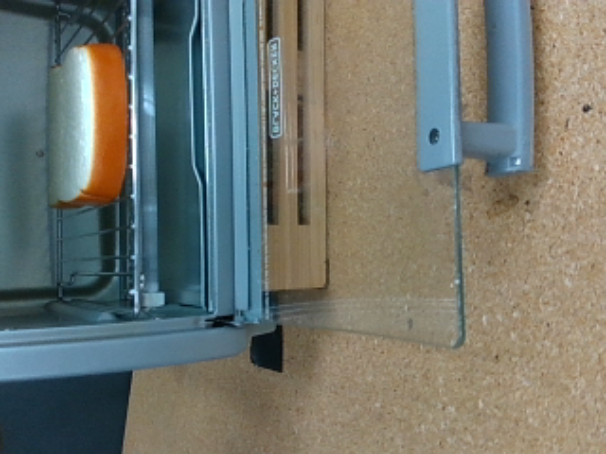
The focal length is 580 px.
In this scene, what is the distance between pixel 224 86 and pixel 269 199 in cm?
7.9

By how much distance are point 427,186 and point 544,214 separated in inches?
2.97

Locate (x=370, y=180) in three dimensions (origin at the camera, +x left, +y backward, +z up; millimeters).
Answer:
(-37, -370, 29)

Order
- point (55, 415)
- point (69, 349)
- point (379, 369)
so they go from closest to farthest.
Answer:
point (69, 349) → point (379, 369) → point (55, 415)

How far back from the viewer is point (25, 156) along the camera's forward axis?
521 mm

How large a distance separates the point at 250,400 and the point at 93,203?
0.225 m

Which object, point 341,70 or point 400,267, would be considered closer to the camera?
point 400,267

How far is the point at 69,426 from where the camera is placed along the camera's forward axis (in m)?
0.750

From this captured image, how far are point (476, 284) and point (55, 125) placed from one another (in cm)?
30.9

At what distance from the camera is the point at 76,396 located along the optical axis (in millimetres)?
748

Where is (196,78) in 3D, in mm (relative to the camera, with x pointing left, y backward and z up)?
(78, -388, 99)

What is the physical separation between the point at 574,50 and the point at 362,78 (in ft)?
0.483

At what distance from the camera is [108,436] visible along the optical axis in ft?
2.567

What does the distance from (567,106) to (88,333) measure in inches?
10.71

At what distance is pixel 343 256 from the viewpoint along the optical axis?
1.284 ft

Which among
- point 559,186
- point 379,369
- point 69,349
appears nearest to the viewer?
point 559,186

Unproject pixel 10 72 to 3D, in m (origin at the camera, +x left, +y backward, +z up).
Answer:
(0.268, -0.517, 0.136)

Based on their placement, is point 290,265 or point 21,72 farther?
point 21,72

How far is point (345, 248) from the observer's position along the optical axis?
39.1 cm

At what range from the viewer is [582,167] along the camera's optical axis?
0.255m

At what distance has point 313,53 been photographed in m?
0.406

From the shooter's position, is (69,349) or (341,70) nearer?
(69,349)

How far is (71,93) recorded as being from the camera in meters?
0.379
